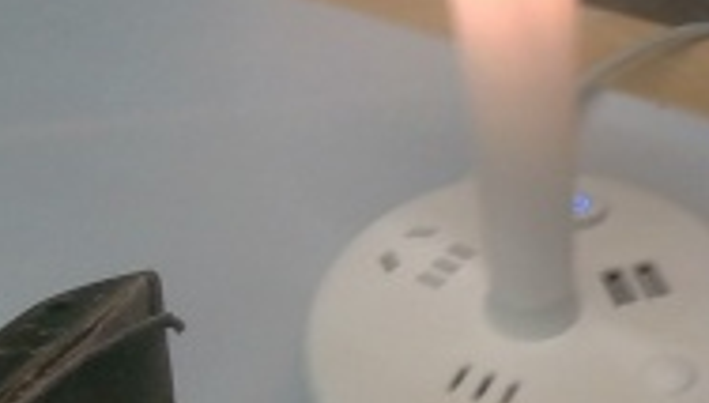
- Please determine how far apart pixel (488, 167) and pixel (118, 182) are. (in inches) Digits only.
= 7.9
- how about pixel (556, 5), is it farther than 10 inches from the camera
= No
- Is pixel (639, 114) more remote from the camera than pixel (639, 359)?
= Yes
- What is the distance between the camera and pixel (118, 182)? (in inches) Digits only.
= 13.0
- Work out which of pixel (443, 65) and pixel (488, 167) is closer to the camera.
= pixel (488, 167)
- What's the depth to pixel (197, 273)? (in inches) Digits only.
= 11.1
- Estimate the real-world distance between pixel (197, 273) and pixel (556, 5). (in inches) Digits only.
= 6.8
